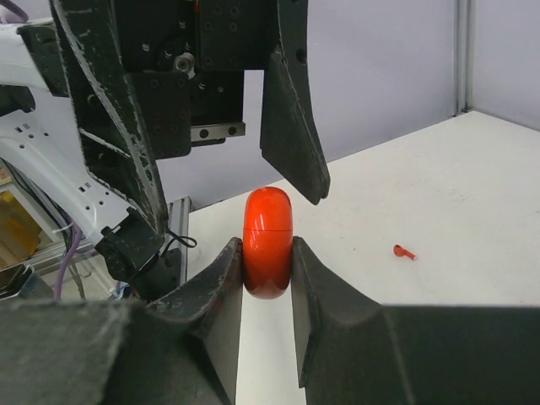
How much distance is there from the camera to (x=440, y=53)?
2.489 feet

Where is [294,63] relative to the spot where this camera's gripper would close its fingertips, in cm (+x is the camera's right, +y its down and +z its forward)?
(1.4, -9.4, 2.7)

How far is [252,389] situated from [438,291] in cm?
24.8

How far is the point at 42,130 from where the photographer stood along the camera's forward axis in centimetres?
43.6

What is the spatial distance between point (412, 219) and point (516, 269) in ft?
0.504

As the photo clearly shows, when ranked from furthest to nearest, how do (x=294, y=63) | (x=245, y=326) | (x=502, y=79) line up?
(x=502, y=79), (x=245, y=326), (x=294, y=63)

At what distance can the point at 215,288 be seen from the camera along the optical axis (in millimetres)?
87

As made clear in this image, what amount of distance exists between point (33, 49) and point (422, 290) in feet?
1.529

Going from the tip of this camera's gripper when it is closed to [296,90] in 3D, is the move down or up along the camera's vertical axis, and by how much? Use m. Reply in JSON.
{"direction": "up", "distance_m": 0.078}

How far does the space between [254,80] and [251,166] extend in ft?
0.670

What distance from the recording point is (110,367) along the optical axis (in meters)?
0.031

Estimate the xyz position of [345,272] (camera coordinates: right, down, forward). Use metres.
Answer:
(0.105, 0.097, 0.465)

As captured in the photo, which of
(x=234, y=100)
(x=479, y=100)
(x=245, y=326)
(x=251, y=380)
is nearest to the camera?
(x=234, y=100)

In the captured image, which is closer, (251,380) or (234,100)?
(234,100)

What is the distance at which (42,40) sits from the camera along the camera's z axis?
0.831 ft

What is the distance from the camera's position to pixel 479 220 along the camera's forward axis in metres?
0.471

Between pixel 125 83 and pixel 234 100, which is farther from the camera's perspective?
pixel 234 100

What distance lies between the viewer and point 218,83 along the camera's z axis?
202mm

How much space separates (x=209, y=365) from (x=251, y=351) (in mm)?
375

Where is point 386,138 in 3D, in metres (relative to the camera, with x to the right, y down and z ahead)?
(0.296, -0.171, 0.846)

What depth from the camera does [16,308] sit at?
1.34 inches

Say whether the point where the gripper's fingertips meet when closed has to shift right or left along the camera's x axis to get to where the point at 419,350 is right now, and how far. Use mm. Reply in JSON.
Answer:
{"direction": "right", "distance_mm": 16}

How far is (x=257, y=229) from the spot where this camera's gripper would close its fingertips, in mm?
27

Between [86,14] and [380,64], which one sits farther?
[380,64]

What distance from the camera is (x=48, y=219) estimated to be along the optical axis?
0.729 metres

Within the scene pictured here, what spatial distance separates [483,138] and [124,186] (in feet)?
2.309

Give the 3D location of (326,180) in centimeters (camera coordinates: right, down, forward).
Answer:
(2.7, -1.2, 16.3)
